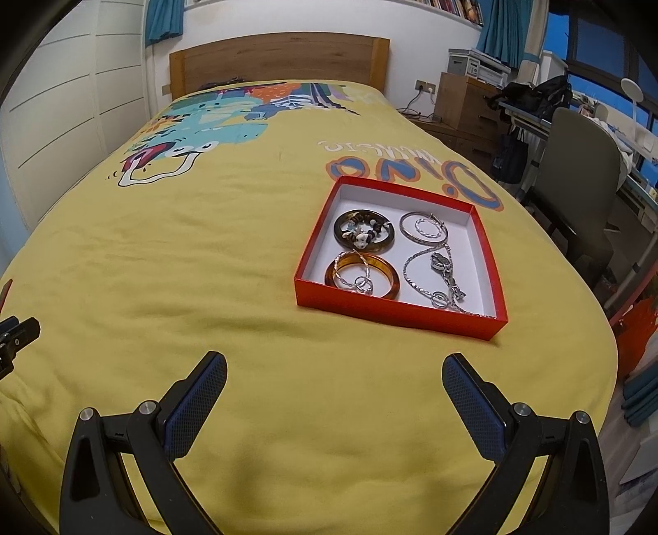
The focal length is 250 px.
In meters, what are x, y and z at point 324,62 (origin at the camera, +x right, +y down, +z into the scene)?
(-0.069, -1.477, 1.241)

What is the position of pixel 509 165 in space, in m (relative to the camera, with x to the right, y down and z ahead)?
(1.179, -0.776, 1.279)

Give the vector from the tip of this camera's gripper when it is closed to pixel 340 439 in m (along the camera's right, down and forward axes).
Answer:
(0.003, 0.072, 0.020)

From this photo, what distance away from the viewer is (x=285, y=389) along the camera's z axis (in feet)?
0.573

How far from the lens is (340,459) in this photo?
139 mm

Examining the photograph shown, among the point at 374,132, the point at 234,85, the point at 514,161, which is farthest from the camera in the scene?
the point at 514,161

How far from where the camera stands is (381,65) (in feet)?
4.186

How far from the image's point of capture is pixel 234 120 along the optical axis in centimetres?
75.7

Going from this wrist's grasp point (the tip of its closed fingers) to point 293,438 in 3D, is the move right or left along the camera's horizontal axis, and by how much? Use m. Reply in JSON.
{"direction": "left", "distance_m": 0.029}

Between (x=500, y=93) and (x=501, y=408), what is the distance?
1.978m

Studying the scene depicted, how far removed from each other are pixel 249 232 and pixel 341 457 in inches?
10.24

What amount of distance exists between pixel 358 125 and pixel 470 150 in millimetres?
1227

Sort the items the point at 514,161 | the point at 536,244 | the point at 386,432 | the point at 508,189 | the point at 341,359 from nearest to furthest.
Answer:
the point at 386,432 → the point at 341,359 → the point at 536,244 → the point at 514,161 → the point at 508,189

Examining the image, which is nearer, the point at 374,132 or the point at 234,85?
the point at 374,132

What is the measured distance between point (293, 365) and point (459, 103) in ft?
6.146

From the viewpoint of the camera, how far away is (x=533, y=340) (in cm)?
21.0

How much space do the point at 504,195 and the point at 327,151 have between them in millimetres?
417

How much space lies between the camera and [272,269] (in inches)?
10.20

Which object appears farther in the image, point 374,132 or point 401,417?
point 374,132

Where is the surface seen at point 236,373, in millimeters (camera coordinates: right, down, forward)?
(-78, 73, 182)

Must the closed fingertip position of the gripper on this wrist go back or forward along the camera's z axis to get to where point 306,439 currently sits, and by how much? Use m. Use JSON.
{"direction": "forward", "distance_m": 0.019}

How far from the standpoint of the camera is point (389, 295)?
0.240 meters

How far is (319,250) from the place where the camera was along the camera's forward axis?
0.285 m

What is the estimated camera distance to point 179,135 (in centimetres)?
64.7

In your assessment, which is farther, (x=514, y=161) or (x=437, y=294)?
(x=514, y=161)

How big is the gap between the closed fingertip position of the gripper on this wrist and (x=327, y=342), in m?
0.079

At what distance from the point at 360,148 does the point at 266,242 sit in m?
0.380
